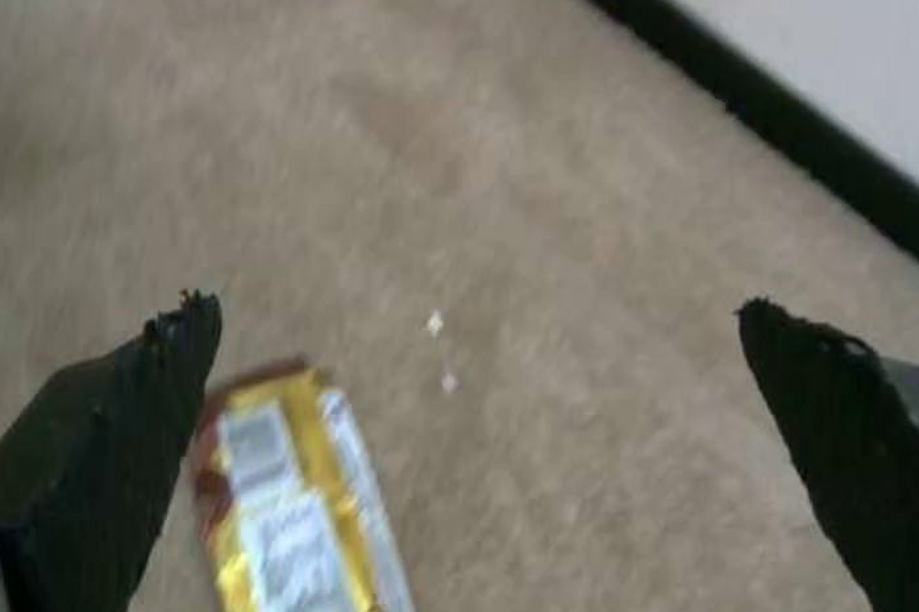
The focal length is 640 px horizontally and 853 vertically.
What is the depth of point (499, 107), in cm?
52.4
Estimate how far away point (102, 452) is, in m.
0.084
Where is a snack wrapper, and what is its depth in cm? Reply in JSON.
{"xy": [296, 532], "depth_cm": 25.9}
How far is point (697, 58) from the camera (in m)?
0.683
